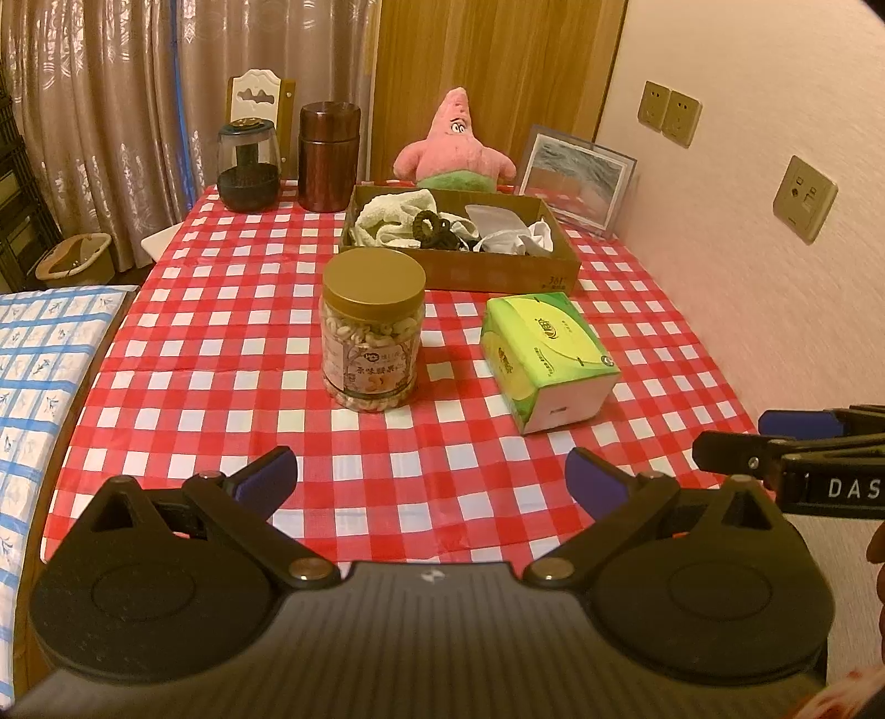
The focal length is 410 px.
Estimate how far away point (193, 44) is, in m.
1.073
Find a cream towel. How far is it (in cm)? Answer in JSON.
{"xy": [387, 212], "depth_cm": 56.0}
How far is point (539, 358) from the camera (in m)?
0.373
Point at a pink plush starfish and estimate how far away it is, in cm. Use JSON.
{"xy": [456, 146], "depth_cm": 68.2}
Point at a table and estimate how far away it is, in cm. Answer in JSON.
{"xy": [220, 343], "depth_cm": 45.5}
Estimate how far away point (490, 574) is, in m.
0.059
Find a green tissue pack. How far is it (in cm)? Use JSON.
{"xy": [545, 359], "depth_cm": 37.2}
